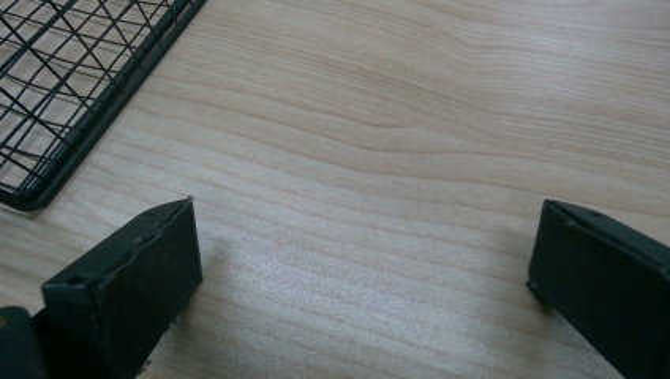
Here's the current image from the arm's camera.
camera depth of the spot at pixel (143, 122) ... 12 centimetres
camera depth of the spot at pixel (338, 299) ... 9 centimetres
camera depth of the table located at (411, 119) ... 12 centimetres
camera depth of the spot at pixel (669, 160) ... 11 centimetres
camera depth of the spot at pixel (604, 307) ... 7 centimetres
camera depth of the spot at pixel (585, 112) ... 12 centimetres
